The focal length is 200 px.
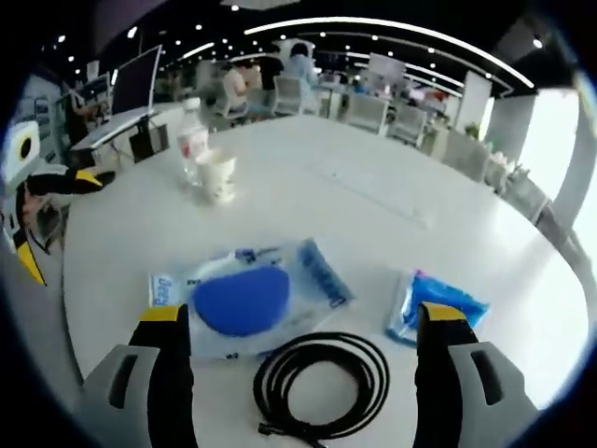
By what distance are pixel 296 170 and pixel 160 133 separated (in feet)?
5.692

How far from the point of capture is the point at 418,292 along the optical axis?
18.2 cm

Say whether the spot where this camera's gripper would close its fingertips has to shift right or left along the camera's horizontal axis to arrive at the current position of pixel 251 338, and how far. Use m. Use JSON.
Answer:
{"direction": "left", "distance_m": 0.059}

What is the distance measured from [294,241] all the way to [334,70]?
3.429 m

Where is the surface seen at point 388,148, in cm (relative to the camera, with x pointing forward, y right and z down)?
(68.2, 33.4, -27.7)

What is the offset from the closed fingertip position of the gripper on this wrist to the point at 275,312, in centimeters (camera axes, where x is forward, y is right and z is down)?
(5.4, -3.8, 3.6)

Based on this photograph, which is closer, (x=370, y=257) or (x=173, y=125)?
(x=370, y=257)

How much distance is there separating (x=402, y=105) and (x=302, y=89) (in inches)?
54.93

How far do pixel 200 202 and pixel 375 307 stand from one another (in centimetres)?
32.3

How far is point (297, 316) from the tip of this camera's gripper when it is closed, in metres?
0.069

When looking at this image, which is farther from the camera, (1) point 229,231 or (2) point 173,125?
(2) point 173,125

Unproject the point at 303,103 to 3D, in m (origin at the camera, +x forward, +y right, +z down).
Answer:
(2.101, 0.018, -1.418)

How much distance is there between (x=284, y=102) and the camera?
2183 mm

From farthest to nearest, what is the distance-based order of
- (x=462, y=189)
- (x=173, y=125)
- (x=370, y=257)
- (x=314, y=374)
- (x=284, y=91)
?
(x=284, y=91) > (x=173, y=125) > (x=462, y=189) > (x=370, y=257) > (x=314, y=374)

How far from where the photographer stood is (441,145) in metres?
2.090

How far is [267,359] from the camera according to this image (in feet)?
0.460

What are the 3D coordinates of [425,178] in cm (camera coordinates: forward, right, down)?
(51.5, 38.0, -12.8)

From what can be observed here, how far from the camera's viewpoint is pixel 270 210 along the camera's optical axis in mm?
321

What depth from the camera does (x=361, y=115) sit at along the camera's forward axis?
2046 mm

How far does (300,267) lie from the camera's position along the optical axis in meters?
0.231

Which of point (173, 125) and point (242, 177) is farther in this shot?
point (173, 125)

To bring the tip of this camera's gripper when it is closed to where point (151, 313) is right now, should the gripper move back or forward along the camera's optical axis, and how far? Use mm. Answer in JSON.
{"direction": "back", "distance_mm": 52}

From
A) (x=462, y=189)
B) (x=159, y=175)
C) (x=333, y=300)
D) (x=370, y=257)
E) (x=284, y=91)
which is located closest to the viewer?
(x=333, y=300)

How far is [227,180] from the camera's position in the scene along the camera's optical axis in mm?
299

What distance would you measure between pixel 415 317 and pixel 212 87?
5626mm

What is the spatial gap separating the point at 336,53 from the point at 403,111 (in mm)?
1466

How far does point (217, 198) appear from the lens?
31.1 cm
